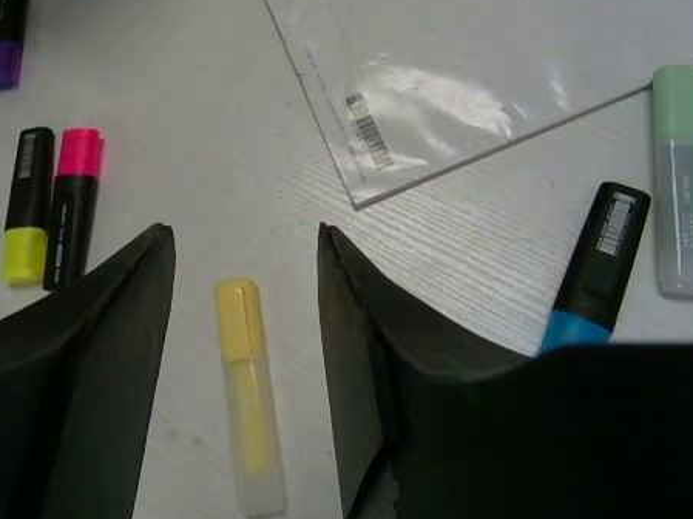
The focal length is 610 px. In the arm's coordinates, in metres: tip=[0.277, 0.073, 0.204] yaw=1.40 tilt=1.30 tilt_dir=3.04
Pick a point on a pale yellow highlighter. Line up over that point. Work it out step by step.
Pale yellow highlighter: at (236, 295)
Spot straight below the gripper: (348, 340)
Error right in the image ≈ -0.058 m
Error up in the image ≈ 0.024 m
Image right, in the arm's axes = (cos(yaw), sin(yaw)) = (cos(1.40), sin(1.40)) = (0.170, 0.985)
Image up, in the arm's axes = (-sin(yaw), cos(yaw)) = (-0.985, 0.170)
Move = error right × image right + error up × image up = -0.058 × (0.170, 0.985) + 0.024 × (-0.985, 0.170) = (-0.034, -0.053) m
New position = tip + move = (0.277, 0.073) + (-0.034, -0.053) = (0.243, 0.020) m
Distance to move = √((-0.034)² + (-0.053)²) = 0.063 m
Lined up before the move (within 0.02 m)? 0.063 ≥ 0.02, so no
